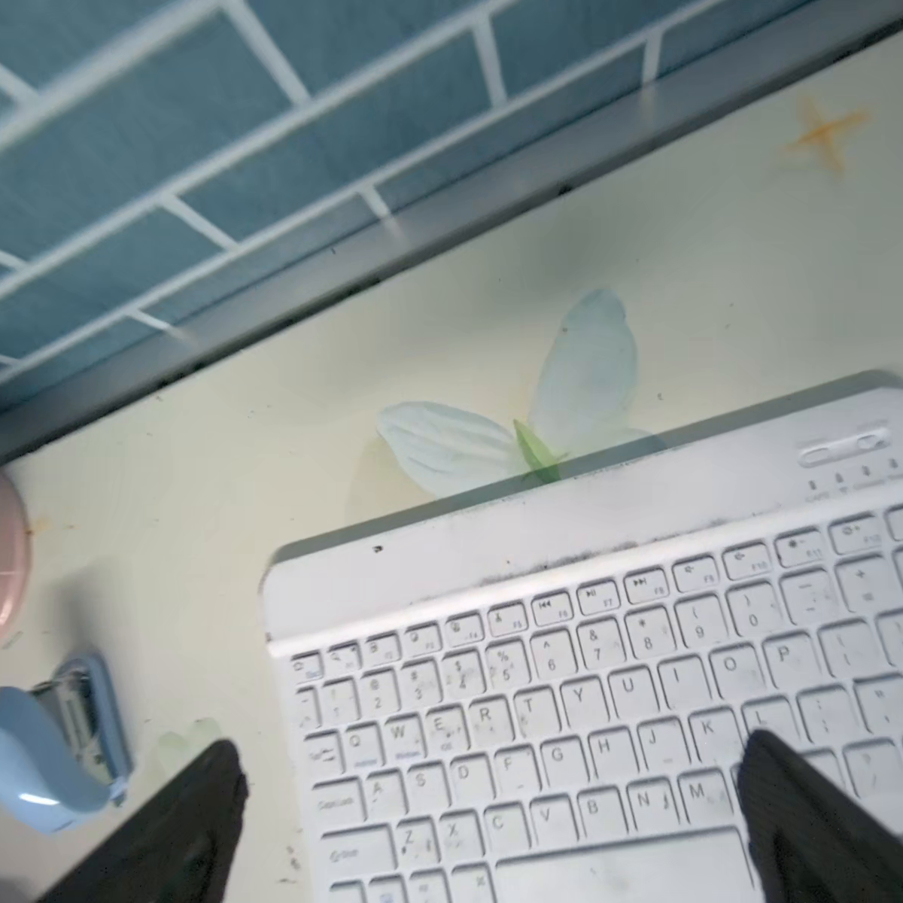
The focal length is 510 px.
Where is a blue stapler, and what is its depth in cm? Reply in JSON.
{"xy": [38, 741], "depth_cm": 19.5}
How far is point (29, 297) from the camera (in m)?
0.20
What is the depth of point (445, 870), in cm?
18.5
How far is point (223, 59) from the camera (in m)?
0.14
